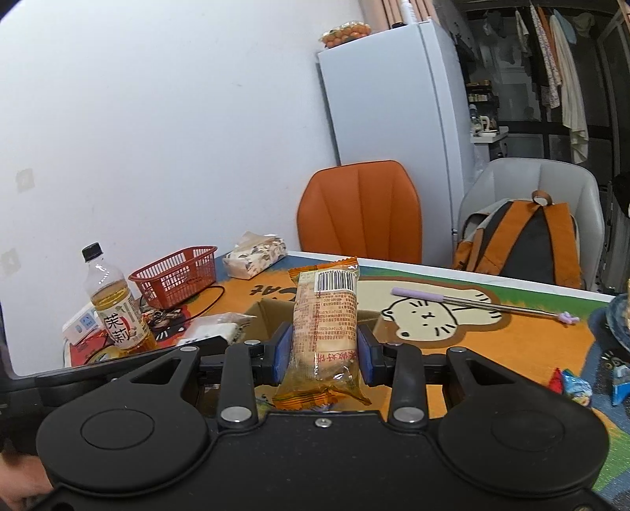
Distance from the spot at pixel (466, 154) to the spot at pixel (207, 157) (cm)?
96 centimeters
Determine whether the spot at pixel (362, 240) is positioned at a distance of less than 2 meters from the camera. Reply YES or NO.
YES
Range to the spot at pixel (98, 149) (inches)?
22 inches
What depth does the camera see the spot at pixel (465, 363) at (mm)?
78 millimeters
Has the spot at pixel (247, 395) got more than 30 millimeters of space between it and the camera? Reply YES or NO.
YES
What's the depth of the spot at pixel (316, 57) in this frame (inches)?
43 inches
